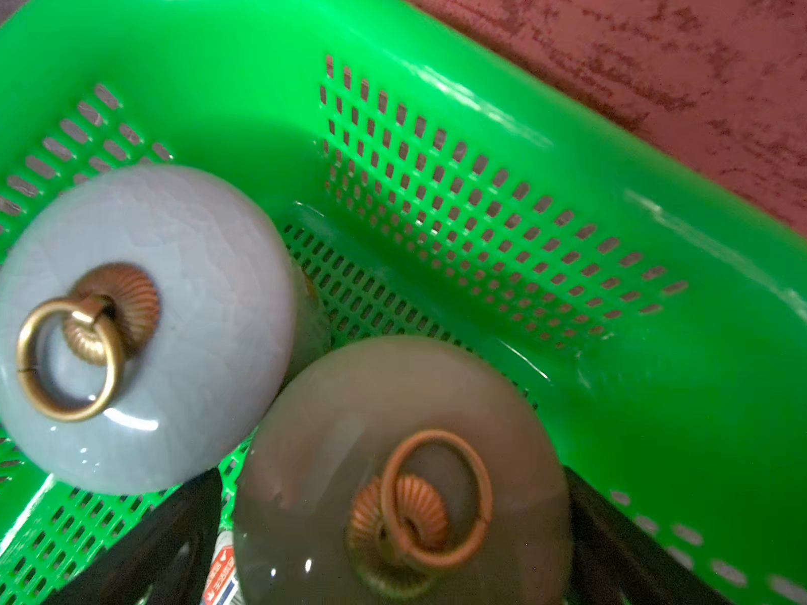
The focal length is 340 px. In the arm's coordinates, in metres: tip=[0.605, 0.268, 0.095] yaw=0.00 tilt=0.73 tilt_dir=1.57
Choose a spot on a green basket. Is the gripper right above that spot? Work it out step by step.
Green basket: at (737, 367)
Going straight down, the gripper lands at: (378, 490)
Error right in the picture ≈ 0.101 m
Error up in the picture ≈ 0.032 m
Picture right, in the arm's axes = (cos(yaw), sin(yaw)) = (cos(0.00), sin(0.00)) = (1.000, 0.000)
Picture up, in the arm's axes = (-sin(yaw), cos(yaw)) = (0.000, 1.000)
Move = error right * picture right + error up * picture up = 0.101 * (1.000, 0.000) + 0.032 * (0.000, 1.000) = (0.101, 0.032) m
New position = tip + move = (0.605, 0.268) + (0.101, 0.032) = (0.706, 0.300) m
Length of the move = sqrt(0.101^2 + 0.032^2) = 0.106 m
Lined up (within 0.02 m)? 0.106 >= 0.02, so no
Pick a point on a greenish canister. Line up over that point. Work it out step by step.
Greenish canister: at (401, 419)
Going straight down, the gripper lands at: (378, 490)
Error right in the picture ≈ 0.005 m
Error up in the picture ≈ 0.019 m
Picture right, in the arm's axes = (cos(yaw), sin(yaw)) = (cos(0.00), sin(0.00)) = (1.000, 0.000)
Picture up, in the arm's axes = (-sin(yaw), cos(yaw)) = (0.000, 1.000)
Move = error right * picture right + error up * picture up = 0.005 * (1.000, 0.000) + 0.019 * (0.000, 1.000) = (0.005, 0.019) m
New position = tip + move = (0.605, 0.268) + (0.005, 0.019) = (0.610, 0.287) m
Length of the move = sqrt(0.005^2 + 0.019^2) = 0.01965 m
Lined up before the move (within 0.02 m)? 0.01965 < 0.02, so yes
